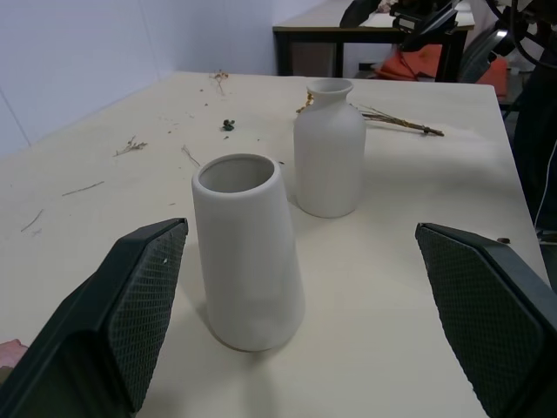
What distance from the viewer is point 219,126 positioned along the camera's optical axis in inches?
22.92

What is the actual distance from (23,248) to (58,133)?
1.123ft

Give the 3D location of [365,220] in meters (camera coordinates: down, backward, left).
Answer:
(0.011, -0.354, -0.089)

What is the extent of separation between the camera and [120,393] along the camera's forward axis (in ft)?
0.212

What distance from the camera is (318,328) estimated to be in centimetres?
25.2

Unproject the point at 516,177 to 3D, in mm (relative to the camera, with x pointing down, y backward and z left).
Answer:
(-39, -401, -281)

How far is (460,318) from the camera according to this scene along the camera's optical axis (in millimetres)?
81

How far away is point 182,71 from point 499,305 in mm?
928

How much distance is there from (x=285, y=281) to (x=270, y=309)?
2.1 cm

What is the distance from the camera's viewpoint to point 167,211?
39.3 cm

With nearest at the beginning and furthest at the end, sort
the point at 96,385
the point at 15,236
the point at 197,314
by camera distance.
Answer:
the point at 96,385 < the point at 197,314 < the point at 15,236

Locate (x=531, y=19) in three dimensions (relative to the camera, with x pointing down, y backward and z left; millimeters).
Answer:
(-181, -321, -239)

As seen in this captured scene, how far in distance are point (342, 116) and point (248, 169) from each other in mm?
137

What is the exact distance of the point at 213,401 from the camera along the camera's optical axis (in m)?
0.215

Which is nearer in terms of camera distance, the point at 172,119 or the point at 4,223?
the point at 4,223

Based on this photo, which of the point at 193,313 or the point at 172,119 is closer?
the point at 193,313

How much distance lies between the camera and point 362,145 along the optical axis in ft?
1.099

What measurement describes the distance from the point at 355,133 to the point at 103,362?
0.970ft

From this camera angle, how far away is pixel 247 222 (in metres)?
0.188

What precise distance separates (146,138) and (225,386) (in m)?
0.451

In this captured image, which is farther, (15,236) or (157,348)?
(15,236)

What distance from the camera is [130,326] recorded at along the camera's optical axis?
6.6cm

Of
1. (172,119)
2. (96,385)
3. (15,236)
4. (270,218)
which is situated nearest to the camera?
(96,385)
